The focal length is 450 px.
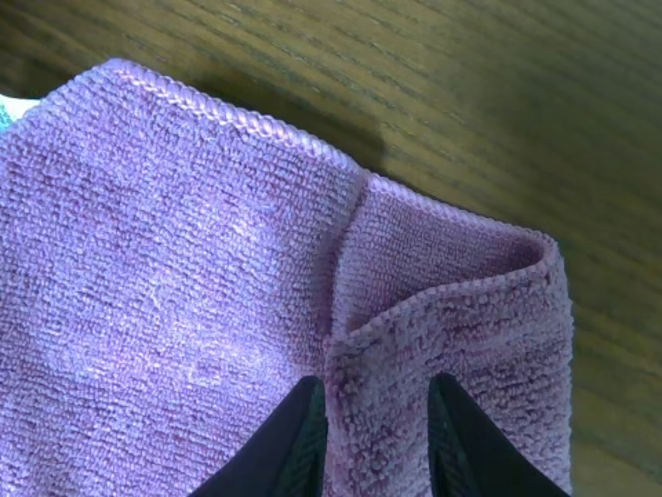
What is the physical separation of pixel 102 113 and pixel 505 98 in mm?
111

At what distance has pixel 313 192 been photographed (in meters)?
0.118

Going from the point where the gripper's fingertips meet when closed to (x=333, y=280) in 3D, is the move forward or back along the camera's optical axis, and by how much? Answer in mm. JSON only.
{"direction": "forward", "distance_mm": 27}

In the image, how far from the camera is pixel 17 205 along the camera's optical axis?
112 millimetres

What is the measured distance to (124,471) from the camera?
0.389ft

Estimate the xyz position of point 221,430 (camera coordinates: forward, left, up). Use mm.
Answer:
(120, 28, -48)

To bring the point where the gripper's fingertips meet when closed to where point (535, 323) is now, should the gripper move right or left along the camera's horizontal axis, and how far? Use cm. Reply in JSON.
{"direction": "right", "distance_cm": 4.7}

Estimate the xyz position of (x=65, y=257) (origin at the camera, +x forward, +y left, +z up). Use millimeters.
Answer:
(115, 65, -2)

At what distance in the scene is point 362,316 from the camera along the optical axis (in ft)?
0.397

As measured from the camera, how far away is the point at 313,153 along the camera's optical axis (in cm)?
11.6

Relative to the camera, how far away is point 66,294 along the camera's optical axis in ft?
0.381

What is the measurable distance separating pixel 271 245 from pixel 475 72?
0.267ft

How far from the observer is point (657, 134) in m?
0.135

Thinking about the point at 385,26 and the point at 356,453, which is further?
the point at 385,26

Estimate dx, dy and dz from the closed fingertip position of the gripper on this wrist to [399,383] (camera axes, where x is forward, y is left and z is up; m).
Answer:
(0.014, -0.008, 0.002)

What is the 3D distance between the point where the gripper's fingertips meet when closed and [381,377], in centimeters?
1.2

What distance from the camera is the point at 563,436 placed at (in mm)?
120

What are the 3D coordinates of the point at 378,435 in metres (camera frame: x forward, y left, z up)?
(0.105, -0.011, -0.044)

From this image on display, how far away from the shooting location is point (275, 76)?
0.131 meters

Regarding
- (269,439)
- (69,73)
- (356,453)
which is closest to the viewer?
(269,439)

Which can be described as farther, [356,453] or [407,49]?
[407,49]

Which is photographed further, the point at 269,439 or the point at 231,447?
the point at 231,447

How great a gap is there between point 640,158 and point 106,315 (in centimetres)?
16.3

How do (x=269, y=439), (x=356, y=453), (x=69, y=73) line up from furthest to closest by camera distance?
(x=69, y=73)
(x=356, y=453)
(x=269, y=439)

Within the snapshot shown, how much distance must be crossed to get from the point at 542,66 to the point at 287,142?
85 mm

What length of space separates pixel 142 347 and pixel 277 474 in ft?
0.237
